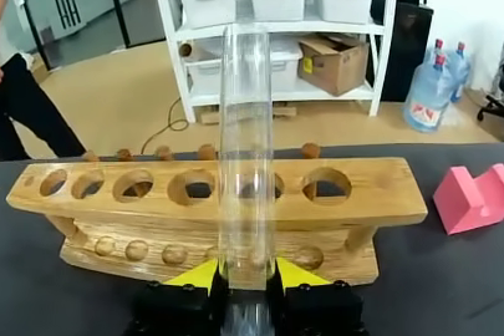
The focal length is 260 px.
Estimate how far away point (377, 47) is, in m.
1.39
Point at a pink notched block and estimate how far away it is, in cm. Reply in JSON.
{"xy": [469, 202], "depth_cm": 14.6}
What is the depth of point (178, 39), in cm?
119.6
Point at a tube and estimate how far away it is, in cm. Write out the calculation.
Pixel: (245, 189)
Endpoints: (219, 239), (273, 239)
Size in the image = 273 - 219 = 54 px
Physical size ≈ 1.9 cm
Depth = focal length * physical size / size in the image = 260 * 1.9 / 54 = 9.1 cm
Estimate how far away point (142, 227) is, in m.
0.18
